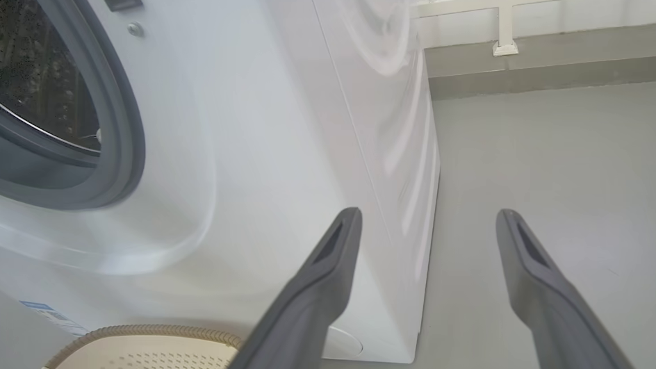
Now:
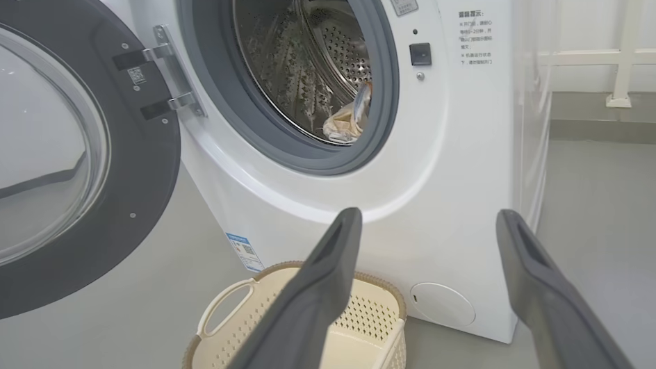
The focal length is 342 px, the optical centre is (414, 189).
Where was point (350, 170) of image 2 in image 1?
[122, 194]
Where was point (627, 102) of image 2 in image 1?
[514, 48]
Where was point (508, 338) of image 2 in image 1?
[409, 358]
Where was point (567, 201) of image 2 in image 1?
[466, 167]
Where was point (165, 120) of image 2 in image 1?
out of view
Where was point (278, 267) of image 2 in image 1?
[82, 342]
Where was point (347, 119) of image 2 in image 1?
hidden
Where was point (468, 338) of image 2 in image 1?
[365, 365]
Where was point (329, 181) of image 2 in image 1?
[104, 214]
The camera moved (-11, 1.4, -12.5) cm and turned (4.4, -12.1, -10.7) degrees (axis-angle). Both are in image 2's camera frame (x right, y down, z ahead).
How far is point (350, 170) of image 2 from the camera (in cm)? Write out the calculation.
Same point in image 1: (122, 194)
Lens distortion: small
With the camera's turn undone = (122, 194) rotated by (-4.4, 12.1, 10.7) degrees = (230, 177)
Disparity in x = 230 - 350 = -120 px
Pixels from centre = 230 - 414 = -184 px
Depth = (focal length × move right - pixels from centre × move ahead) / disparity = (342 × (-11) - (-184) × (-12.5)) / (-120) = (-3762 - 2300) / (-120) = -6062 / (-120) = 50.5 cm
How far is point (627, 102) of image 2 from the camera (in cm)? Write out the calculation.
Same point in image 1: (514, 48)
Lens distortion: small
With the camera's turn undone = (514, 48) rotated by (-4.4, 12.1, 10.7) degrees = (619, 95)
Disparity in x = 619 - 627 = -8 px, too small to triangulate
Estimated depth ≈ 111.0 cm
